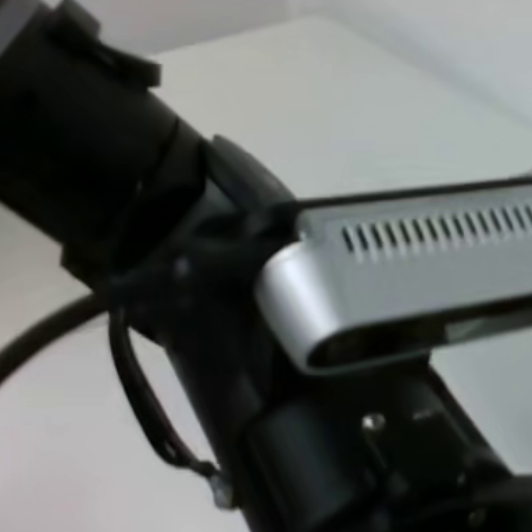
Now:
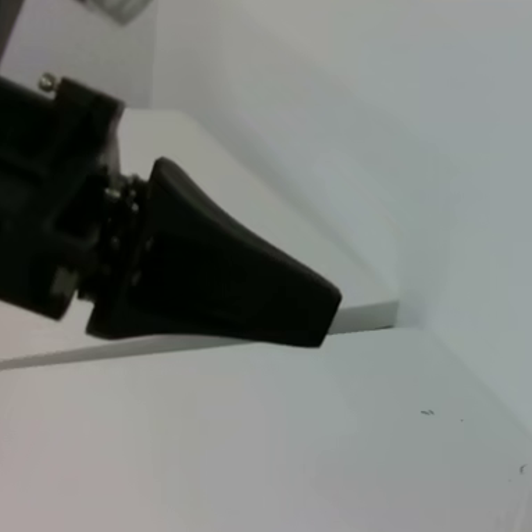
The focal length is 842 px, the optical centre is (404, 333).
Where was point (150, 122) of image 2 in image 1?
[294, 33]
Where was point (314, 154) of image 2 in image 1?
[460, 18]
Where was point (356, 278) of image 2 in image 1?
[528, 140]
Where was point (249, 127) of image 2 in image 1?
[389, 10]
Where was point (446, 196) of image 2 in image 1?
out of view
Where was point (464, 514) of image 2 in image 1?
out of view
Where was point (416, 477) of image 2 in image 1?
out of view
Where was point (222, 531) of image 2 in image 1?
hidden
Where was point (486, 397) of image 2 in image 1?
out of view
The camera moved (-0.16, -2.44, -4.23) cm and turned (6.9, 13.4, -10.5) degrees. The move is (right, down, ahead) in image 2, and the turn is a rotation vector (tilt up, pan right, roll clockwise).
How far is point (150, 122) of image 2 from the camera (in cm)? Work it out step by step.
Same point in image 1: (294, 33)
Lens distortion: small
Without the rotation = (294, 33) rotated by (-6.9, -13.4, 10.5) degrees = (142, 97)
Shift in y = 97 - 122 = -25 px
Pixels from centre = 97 - 333 = -236 px
Depth = (focal length * move down - pixels from centre * move ahead) / shift = (842 * (-2.44) - (-236) * (-4.23)) / (-25) = (-2054.48 - 998.28) / (-25) = -3052.76 / (-25) = 122.1 cm
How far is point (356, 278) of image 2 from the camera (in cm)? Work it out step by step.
Same point in image 1: (528, 140)
Lens distortion: small
Without the rotation = (528, 140) rotated by (-6.9, -13.4, 10.5) degrees = (353, 253)
Shift in y = 253 - 278 = -25 px
Pixels from centre = 253 - 333 = -80 px
Depth = (focal length * move down - pixels from centre * move ahead) / shift = (842 * (-2.44) - (-80) * (-4.23)) / (-25) = (-2054.48 - 338.4) / (-25) = -2392.88 / (-25) = 95.7 cm
